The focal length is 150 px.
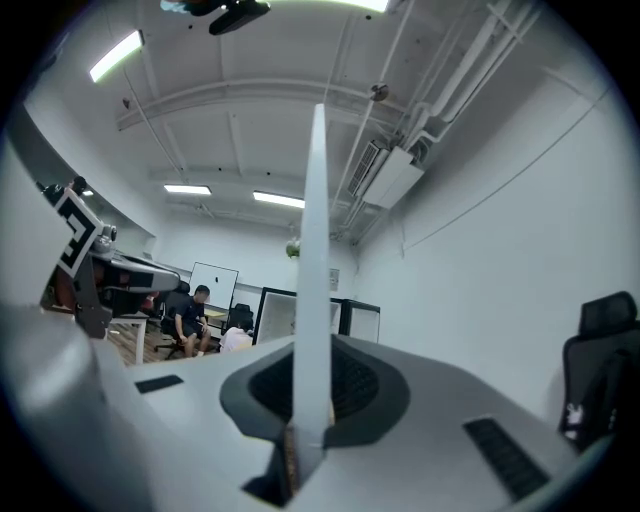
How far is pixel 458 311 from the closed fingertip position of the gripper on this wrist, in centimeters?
166.0

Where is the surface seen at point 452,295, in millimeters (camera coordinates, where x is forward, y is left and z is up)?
(1178, -1280, -371)

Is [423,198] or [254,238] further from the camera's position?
[254,238]

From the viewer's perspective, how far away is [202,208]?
307.1 cm

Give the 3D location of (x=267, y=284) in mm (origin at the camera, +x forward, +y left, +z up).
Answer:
(3351, 1239, -624)

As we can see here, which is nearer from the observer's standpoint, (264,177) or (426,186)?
(426,186)

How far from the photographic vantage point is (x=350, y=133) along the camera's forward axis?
1.77 m

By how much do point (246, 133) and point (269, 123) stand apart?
0.43 metres

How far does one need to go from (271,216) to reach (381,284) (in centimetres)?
281.3

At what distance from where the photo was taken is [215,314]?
2.52m

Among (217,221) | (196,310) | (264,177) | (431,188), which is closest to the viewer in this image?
(431,188)

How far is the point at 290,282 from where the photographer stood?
345.9 cm

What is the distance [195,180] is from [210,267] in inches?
76.88

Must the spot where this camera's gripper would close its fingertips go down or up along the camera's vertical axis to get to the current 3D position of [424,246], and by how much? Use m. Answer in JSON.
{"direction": "up", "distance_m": 0.193}

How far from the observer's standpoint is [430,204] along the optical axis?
166.3 centimetres

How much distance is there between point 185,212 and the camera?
3405 mm

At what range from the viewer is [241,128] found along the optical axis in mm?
1714

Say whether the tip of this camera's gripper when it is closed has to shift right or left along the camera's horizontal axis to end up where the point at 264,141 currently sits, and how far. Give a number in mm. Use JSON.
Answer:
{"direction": "left", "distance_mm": 883}

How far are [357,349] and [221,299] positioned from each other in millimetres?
3716

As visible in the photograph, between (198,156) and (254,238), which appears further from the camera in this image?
(254,238)

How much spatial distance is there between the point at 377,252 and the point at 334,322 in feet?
7.99

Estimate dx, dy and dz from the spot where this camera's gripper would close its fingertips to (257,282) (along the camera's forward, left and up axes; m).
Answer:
(3.206, 1.462, -0.525)

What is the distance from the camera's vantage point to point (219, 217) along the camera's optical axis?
3552 mm

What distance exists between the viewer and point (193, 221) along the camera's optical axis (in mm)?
3389

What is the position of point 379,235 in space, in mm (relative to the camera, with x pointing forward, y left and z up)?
(2915, -1175, 444)

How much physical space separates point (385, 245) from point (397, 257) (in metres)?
0.47

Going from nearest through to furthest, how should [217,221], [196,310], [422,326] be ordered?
1. [422,326]
2. [196,310]
3. [217,221]
